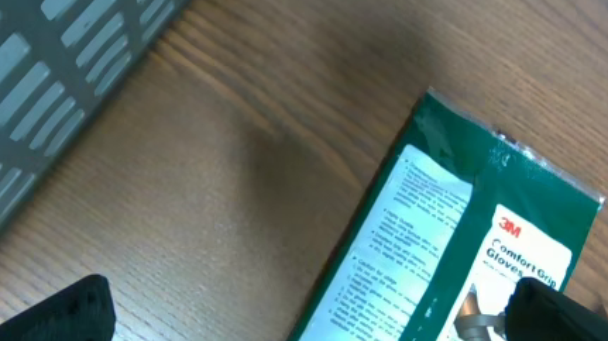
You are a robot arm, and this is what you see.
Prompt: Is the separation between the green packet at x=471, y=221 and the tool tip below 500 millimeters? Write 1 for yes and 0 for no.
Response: 1

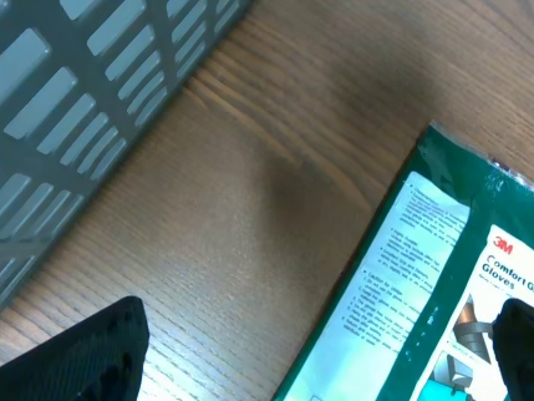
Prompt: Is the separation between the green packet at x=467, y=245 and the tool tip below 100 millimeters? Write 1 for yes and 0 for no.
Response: 0

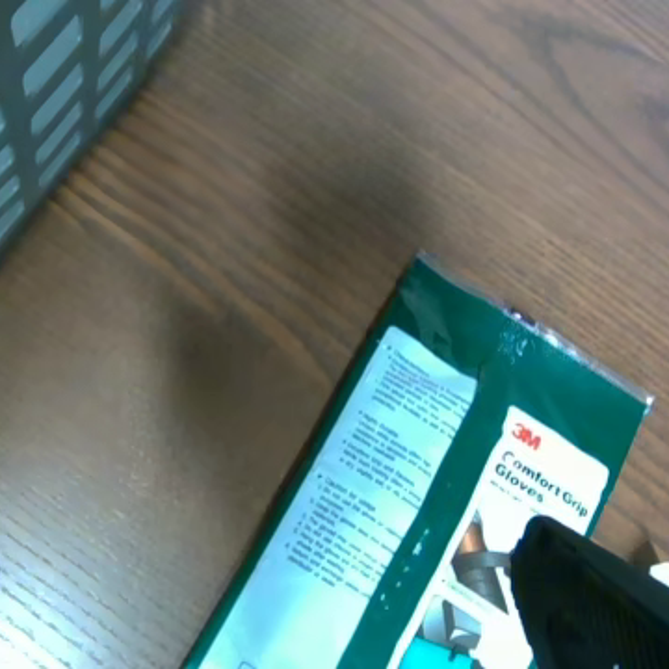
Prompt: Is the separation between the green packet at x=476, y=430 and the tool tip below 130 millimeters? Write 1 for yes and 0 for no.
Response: 0

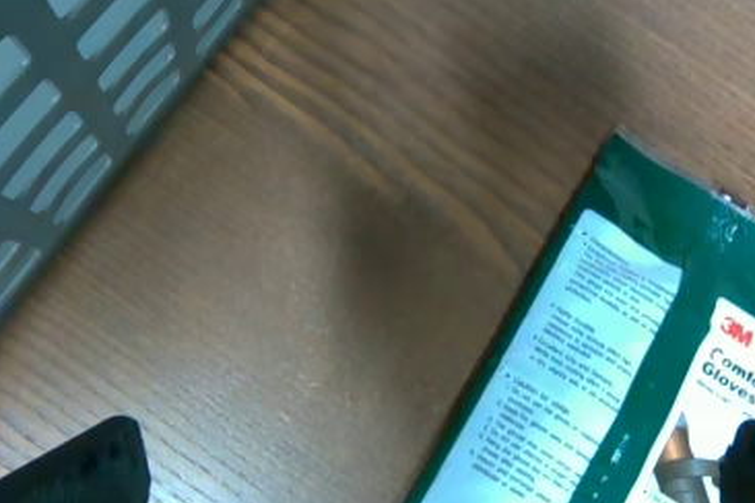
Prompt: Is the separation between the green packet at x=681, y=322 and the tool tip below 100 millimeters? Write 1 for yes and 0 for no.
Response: 0

